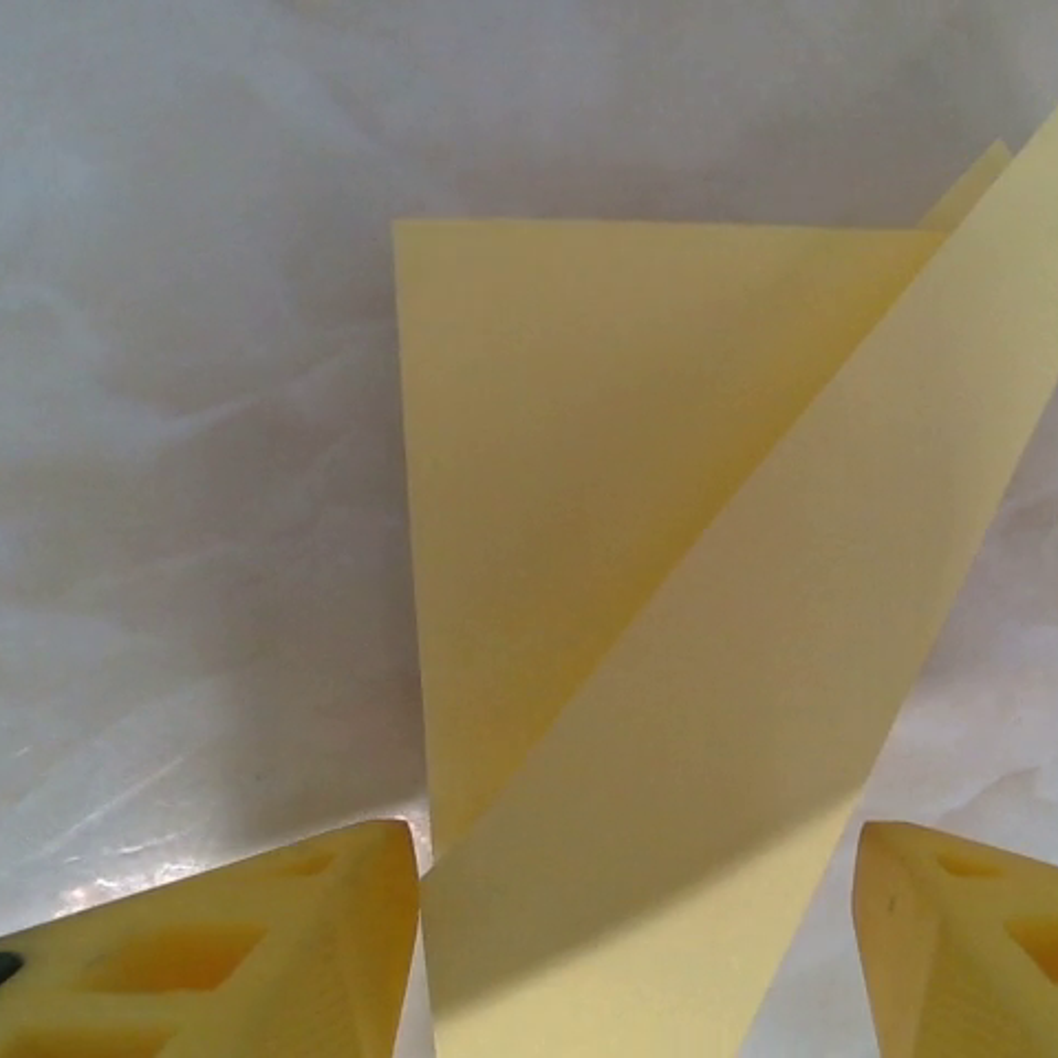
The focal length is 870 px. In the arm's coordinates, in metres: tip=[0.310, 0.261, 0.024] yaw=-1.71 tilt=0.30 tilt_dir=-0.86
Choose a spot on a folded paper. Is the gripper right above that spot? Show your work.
Folded paper: at (677, 662)
Going straight down, the gripper lands at: (638, 865)
Error right in the image ~ 0.003 m
Error up in the image ~ 0.025 m
Image right, in the arm's axes = (cos(yaw), sin(yaw)) = (cos(-1.71), sin(-1.71)) = (-0.139, -0.990)
Image up, in the arm's axes = (-sin(yaw), cos(yaw)) = (0.990, -0.139)
Move = error right * image right + error up * image up = 0.003 * (-0.139, -0.990) + 0.025 * (0.990, -0.139) = (0.024, -0.006) m
Target = tip + move = (0.310, 0.261) + (0.024, -0.006) = (0.334, 0.255) m
Distance to move = sqrt(0.024**2 + (-0.006)**2) = 0.025 m
Lined up (within 0.02 m)? 0.025 >= 0.02, so no
